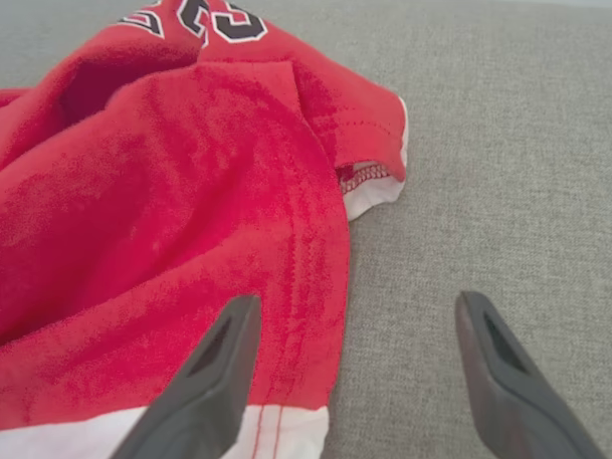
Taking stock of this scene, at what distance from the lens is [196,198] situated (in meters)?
0.167

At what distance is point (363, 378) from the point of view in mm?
151

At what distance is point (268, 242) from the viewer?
166 mm

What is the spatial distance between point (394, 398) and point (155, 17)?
5.61 inches

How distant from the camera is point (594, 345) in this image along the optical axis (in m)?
0.145

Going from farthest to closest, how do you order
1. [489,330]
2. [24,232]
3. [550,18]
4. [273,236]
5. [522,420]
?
1. [550,18]
2. [273,236]
3. [24,232]
4. [489,330]
5. [522,420]

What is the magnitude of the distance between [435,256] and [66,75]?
0.432 feet

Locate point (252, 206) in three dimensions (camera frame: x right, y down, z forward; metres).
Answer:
(-0.017, -0.007, 0.170)

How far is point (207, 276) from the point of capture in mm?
162

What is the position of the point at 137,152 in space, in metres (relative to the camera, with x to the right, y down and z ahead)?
(-0.049, -0.022, 0.156)

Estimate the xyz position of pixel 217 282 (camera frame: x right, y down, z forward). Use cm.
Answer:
(-2.8, 1.7, 16.2)

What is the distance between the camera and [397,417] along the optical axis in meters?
0.142

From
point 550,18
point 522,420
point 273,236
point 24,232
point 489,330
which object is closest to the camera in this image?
point 522,420

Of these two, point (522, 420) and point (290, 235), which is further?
point (290, 235)

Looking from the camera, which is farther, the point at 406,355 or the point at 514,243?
the point at 514,243

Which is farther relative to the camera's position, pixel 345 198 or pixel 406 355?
pixel 345 198

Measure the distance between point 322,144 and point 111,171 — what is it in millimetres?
64

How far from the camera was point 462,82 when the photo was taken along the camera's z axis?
238mm

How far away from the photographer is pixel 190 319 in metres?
0.162

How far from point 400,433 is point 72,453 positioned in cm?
9.9

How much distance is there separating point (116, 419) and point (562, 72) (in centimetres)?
24.3

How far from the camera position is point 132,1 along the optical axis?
1.132 feet

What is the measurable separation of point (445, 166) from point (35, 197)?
0.144m
